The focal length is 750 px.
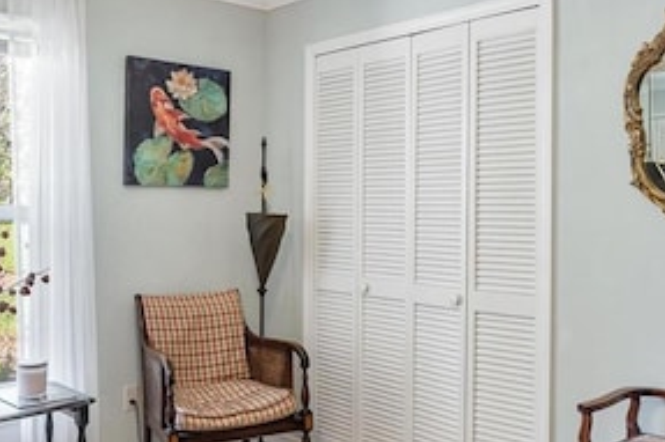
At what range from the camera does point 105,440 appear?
3421mm

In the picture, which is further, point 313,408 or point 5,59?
point 313,408

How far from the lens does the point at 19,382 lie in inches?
110

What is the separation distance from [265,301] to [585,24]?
2131 millimetres

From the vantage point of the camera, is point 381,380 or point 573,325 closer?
point 573,325

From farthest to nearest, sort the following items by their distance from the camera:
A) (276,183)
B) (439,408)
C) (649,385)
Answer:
(276,183), (439,408), (649,385)

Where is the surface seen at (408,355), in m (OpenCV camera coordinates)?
(0.33, 0.61, 3.49)

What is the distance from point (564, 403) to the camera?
9.73 feet

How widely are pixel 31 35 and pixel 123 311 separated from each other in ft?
4.39

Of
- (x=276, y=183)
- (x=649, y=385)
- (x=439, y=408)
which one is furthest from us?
(x=276, y=183)

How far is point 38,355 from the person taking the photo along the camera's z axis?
308 centimetres

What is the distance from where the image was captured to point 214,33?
3.88 meters

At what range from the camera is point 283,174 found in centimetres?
404

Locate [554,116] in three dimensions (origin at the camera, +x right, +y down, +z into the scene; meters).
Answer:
(0.83, -0.40, 2.97)

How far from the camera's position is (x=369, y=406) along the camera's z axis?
12.0ft

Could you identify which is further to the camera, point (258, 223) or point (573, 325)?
point (258, 223)

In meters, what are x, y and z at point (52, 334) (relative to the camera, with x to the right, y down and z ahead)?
(-1.22, 0.49, 3.11)

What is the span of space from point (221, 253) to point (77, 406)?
128 cm

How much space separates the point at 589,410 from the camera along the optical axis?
8.13 feet

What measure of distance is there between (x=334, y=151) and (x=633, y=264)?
1552mm

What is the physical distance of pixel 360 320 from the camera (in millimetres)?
3706

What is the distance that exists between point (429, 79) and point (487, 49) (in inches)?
12.2

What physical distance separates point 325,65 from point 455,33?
787 millimetres
